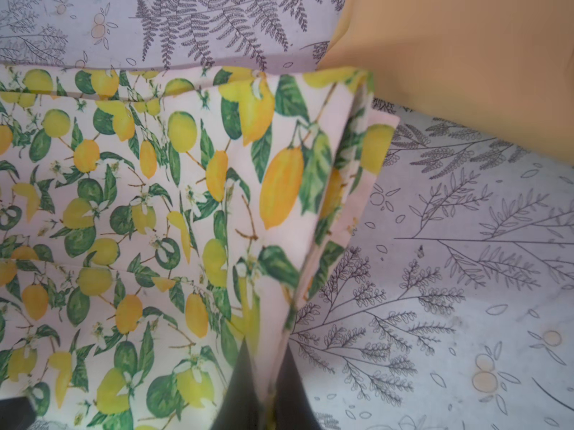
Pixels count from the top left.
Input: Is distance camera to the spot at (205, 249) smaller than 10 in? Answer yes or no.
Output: Yes
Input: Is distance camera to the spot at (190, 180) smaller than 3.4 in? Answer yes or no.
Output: No
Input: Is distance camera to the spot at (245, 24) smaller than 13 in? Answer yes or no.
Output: Yes
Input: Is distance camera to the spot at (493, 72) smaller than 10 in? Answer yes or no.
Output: Yes
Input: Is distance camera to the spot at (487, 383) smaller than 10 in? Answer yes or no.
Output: Yes
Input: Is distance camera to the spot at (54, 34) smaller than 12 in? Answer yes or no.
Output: Yes
